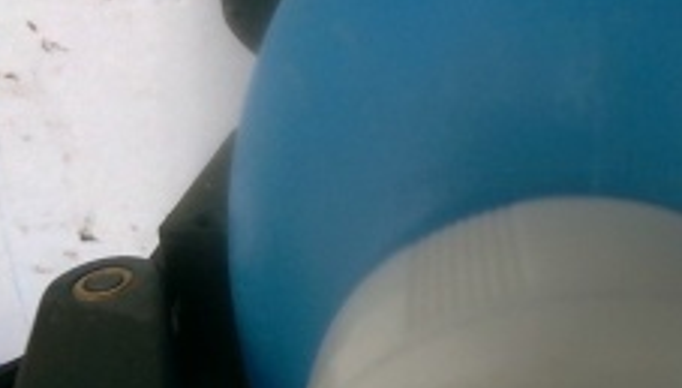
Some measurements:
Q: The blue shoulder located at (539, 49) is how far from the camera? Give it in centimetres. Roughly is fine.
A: 7 centimetres, roughly.
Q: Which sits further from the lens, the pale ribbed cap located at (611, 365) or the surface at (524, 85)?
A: The farther one is the surface at (524, 85).
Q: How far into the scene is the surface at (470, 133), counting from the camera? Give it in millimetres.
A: Roughly 74 millimetres from the viewpoint.
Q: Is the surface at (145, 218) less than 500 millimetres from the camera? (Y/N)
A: Y
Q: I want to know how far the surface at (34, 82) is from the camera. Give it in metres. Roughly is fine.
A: Close to 0.29 metres.
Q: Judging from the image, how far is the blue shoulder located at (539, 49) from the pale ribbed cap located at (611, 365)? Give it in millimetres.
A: Looks like 37 millimetres.
